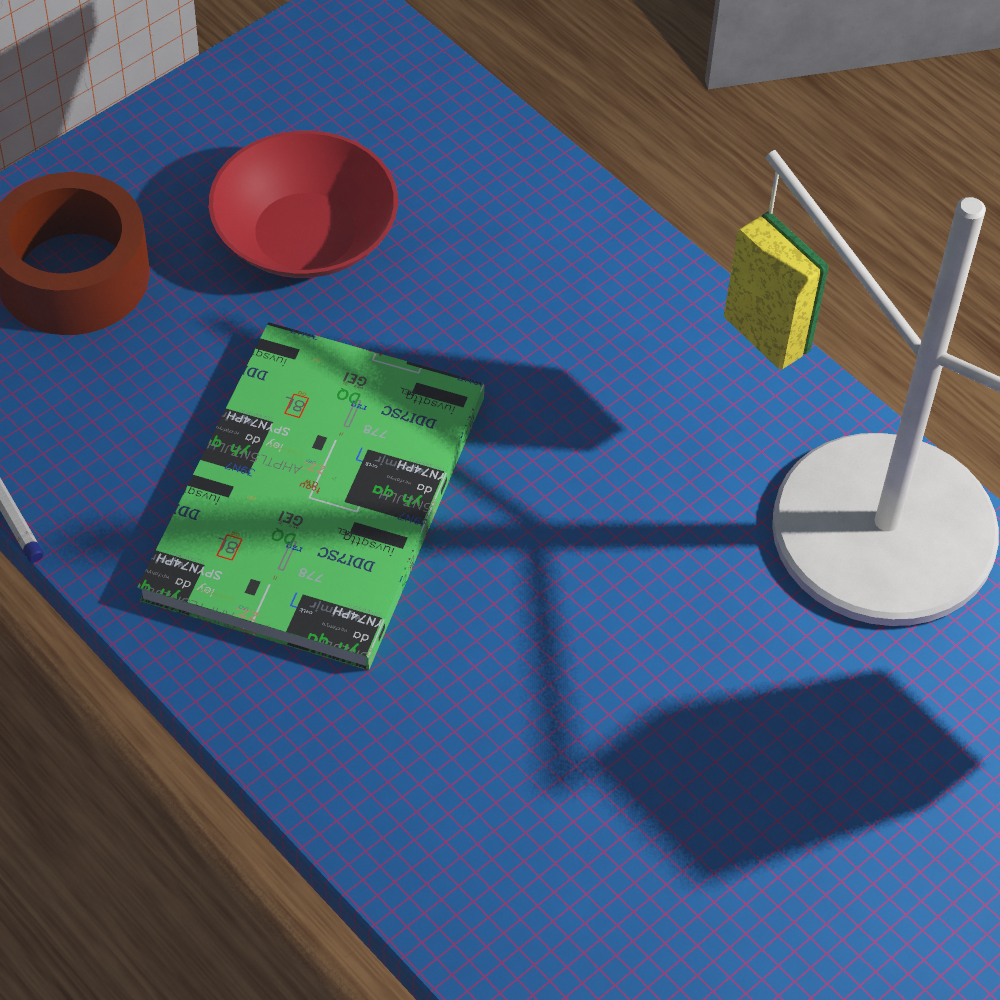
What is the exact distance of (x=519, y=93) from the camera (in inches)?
112.33

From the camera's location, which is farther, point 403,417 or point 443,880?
point 403,417

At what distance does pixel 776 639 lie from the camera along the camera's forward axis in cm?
162.8

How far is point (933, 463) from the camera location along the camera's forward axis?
1692mm

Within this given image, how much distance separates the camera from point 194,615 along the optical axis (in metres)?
1.625

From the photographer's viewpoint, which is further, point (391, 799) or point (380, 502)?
point (380, 502)

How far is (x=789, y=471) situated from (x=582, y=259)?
0.753ft

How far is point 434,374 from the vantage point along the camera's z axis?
171.9 cm

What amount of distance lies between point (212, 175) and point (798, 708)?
583mm

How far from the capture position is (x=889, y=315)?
152.9 cm

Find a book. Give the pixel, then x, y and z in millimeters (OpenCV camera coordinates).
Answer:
[314,495], at (-120, -3, 1661)

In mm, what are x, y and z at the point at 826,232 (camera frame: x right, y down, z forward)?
(195, -160, 1539)

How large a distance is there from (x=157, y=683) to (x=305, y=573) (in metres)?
0.116

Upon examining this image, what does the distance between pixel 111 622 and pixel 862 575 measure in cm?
47.7

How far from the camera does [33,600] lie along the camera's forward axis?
2.459 metres

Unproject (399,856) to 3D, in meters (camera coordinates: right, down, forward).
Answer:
(-0.060, 0.213, 1.534)

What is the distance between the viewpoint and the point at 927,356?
1.511 meters
